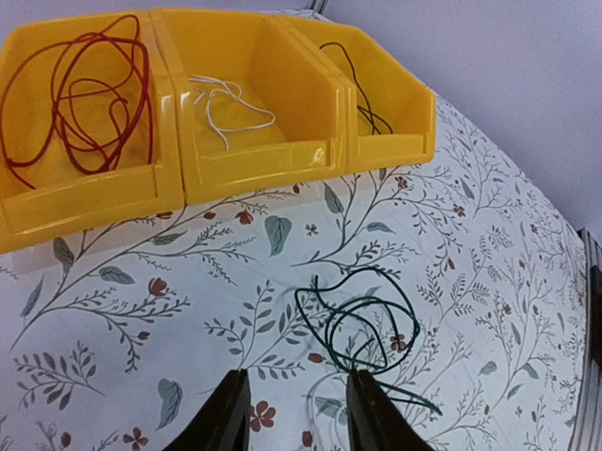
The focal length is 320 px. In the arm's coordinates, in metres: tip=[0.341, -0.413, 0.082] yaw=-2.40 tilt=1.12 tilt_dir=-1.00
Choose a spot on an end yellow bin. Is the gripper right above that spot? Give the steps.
End yellow bin: pixel (398, 96)
Going straight down, the gripper lands at: (250, 400)
Error right in the picture ≈ 0.114 m
Error up in the picture ≈ 0.268 m
Picture right, in the arm's axes = (cos(yaw), sin(yaw)) = (cos(-2.40), sin(-2.40)) = (-0.737, -0.675)
Picture up, in the arm's axes = (-sin(yaw), cos(yaw)) = (0.675, -0.737)
Move = error right × picture right + error up × picture up = 0.114 × (-0.737, -0.675) + 0.268 × (0.675, -0.737) = (0.097, -0.274) m
Goal = tip + move = (0.341, -0.413) + (0.097, -0.274) = (0.438, -0.687) m
Distance to move = √(0.097² + (-0.274)²) = 0.291 m
Lined up (within 0.02 m)? 0.291 ≥ 0.02, so no
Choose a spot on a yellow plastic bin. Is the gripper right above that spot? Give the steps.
Yellow plastic bin: pixel (245, 49)
Going straight down, the gripper lands at: (250, 400)
Error right in the picture ≈ -0.044 m
Error up in the picture ≈ 0.293 m
Picture right, in the arm's axes = (cos(yaw), sin(yaw)) = (cos(-2.40), sin(-2.40)) = (-0.737, -0.675)
Picture up, in the arm's axes = (-sin(yaw), cos(yaw)) = (0.675, -0.737)
Move = error right × picture right + error up × picture up = -0.044 × (-0.737, -0.675) + 0.293 × (0.675, -0.737) = (0.230, -0.186) m
Goal = tip + move = (0.341, -0.413) + (0.230, -0.186) = (0.571, -0.599) m
Distance to move = √(0.230² + (-0.186)²) = 0.296 m
Lined up (within 0.02 m)? 0.296 ≥ 0.02, so no
